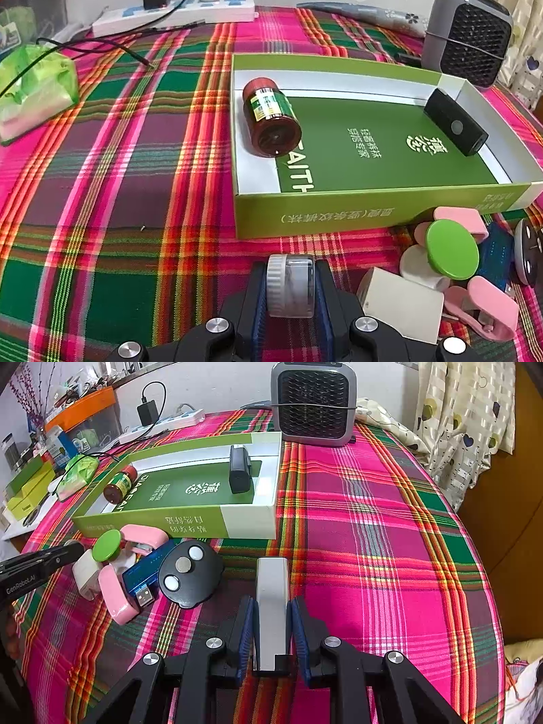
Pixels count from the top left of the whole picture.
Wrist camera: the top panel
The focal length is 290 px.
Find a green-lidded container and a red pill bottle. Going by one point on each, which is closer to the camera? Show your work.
Green-lidded container: at (451, 250), depth ≈ 12.0 cm
Red pill bottle: at (272, 117), depth ≈ 16.2 cm
Comparison: 12.0 < 16.2
Answer: green-lidded container
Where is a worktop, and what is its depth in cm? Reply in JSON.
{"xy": [100, 204], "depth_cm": 14.8}
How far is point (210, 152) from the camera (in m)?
0.18
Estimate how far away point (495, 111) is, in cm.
21.4
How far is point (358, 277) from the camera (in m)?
0.14
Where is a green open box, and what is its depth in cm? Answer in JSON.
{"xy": [363, 204], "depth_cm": 13.5}
